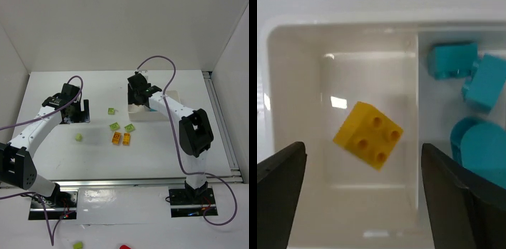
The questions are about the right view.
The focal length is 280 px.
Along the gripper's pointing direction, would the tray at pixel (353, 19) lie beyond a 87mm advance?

no

